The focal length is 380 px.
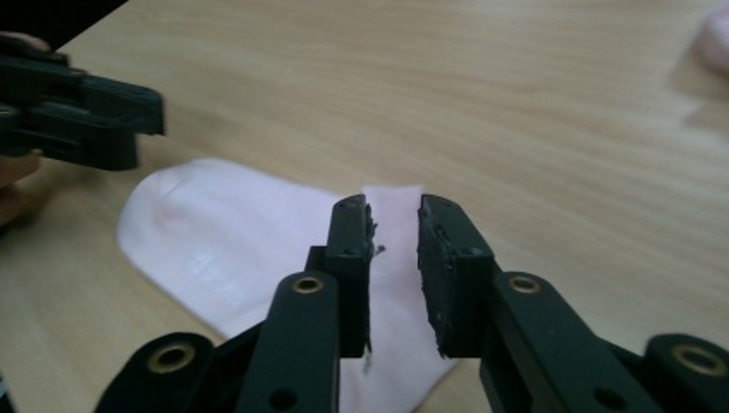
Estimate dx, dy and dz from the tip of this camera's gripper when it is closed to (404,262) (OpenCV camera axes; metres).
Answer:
(0.006, 0.013, 0.020)

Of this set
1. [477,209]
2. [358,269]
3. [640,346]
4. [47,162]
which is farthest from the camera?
[47,162]

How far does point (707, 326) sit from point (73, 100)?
0.282 metres

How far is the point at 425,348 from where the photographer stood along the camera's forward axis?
126mm

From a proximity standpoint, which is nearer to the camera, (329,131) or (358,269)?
(358,269)

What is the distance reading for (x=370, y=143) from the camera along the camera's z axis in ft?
0.615

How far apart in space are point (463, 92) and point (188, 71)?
21.3 cm

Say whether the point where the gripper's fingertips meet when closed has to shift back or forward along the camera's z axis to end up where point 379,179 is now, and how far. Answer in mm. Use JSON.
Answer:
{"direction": "forward", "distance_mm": 60}

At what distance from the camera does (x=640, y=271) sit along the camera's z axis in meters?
0.121

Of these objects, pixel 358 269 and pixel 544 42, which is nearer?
pixel 358 269

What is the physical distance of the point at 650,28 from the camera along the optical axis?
180 millimetres

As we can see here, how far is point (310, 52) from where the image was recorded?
25.1 cm

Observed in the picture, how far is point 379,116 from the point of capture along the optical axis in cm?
19.7

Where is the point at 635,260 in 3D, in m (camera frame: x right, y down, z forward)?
(0.090, 0.018, 0.123)

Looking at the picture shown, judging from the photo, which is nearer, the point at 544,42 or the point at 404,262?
the point at 404,262

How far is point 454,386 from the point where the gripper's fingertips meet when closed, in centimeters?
5.4

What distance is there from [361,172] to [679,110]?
134mm

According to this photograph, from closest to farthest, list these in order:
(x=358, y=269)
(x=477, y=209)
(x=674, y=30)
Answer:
1. (x=358, y=269)
2. (x=477, y=209)
3. (x=674, y=30)

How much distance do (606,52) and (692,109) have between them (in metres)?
0.049

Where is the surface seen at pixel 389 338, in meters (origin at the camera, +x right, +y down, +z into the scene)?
(0.008, 0.043, 0.122)

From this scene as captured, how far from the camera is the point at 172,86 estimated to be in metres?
0.278

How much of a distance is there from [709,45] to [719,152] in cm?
6.3

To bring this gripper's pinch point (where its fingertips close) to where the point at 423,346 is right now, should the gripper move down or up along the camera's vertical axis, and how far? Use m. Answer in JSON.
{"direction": "down", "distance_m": 0.041}

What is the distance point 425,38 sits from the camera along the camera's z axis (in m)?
0.225

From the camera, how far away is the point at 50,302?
0.187m

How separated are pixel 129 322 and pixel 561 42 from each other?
9.81 inches

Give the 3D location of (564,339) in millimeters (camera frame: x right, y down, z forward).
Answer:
(30, 20, 55)
